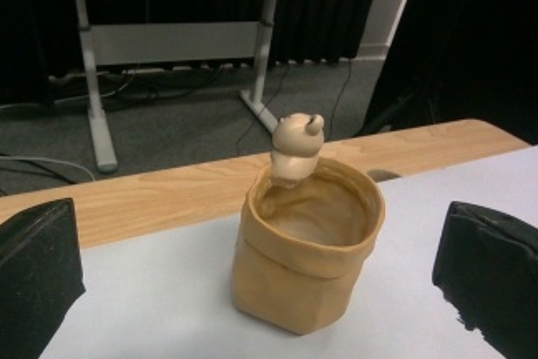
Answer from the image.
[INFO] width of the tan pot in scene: 6 cm
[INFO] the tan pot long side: 10 cm
